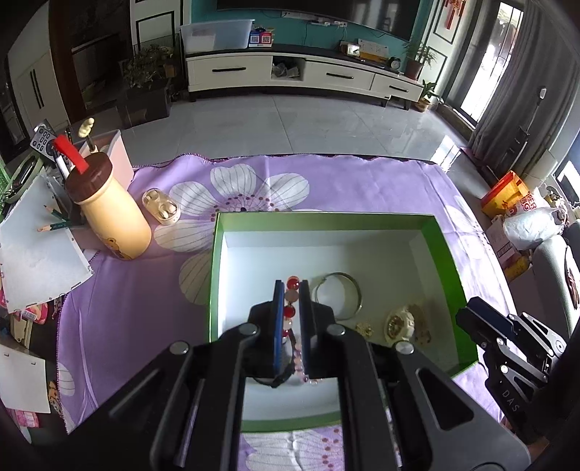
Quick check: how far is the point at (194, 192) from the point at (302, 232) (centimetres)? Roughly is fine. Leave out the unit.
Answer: 19
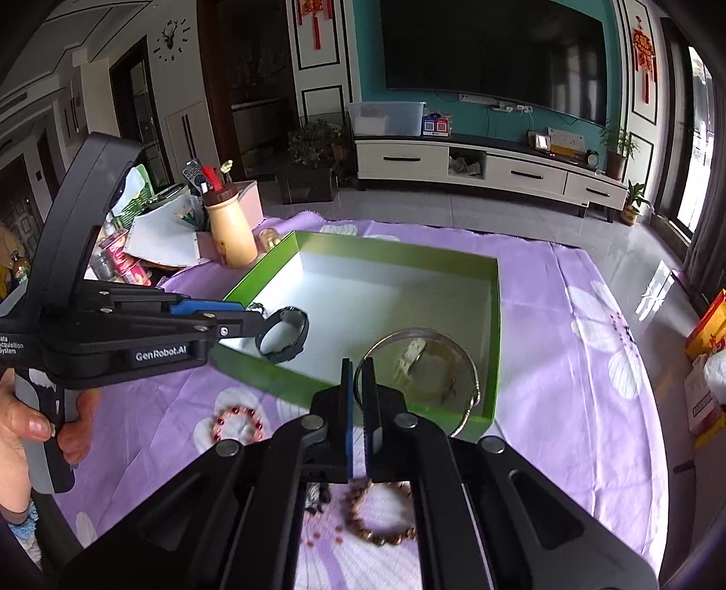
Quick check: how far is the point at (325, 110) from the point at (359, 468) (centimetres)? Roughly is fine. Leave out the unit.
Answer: 220
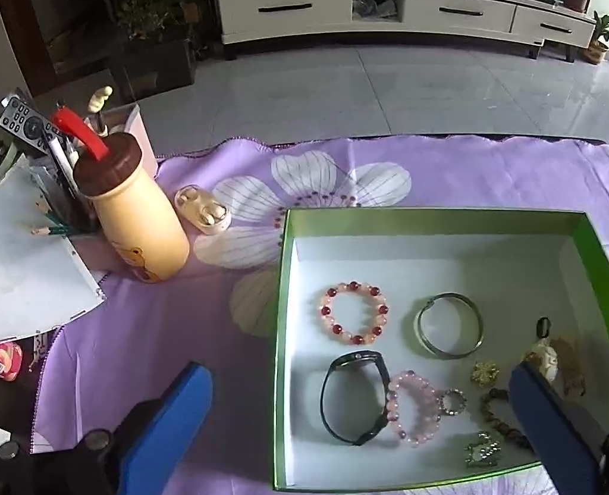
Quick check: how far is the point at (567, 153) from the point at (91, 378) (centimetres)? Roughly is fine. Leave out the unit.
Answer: 66
